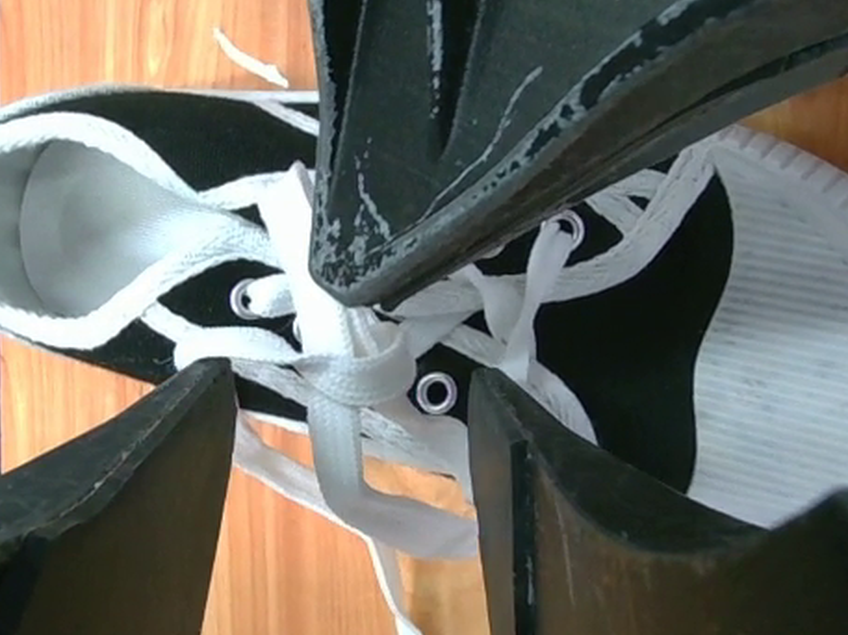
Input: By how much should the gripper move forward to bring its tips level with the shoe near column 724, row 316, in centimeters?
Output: 1.2 cm
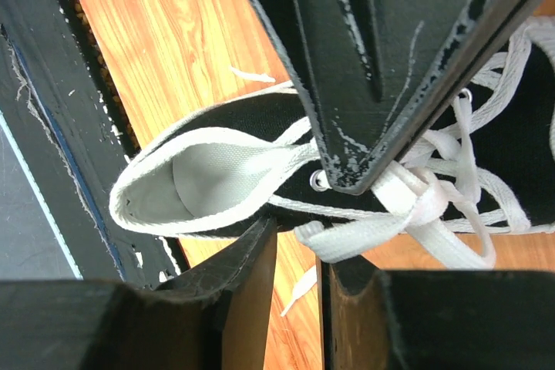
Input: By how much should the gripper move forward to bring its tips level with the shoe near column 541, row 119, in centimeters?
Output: 1.7 cm
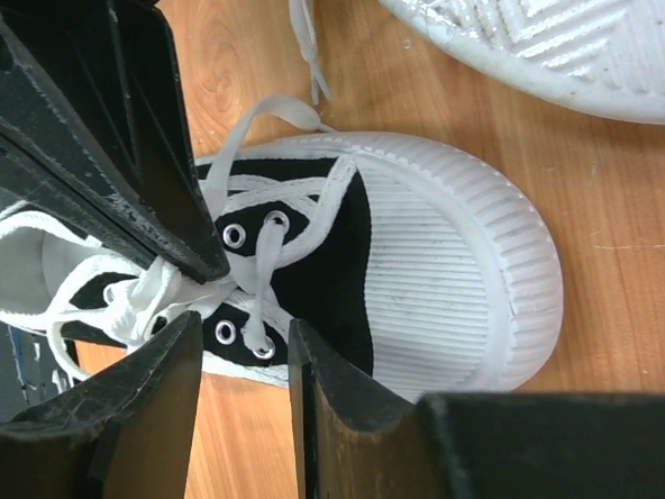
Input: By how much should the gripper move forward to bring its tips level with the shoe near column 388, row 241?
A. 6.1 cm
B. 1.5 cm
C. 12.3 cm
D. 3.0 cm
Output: B
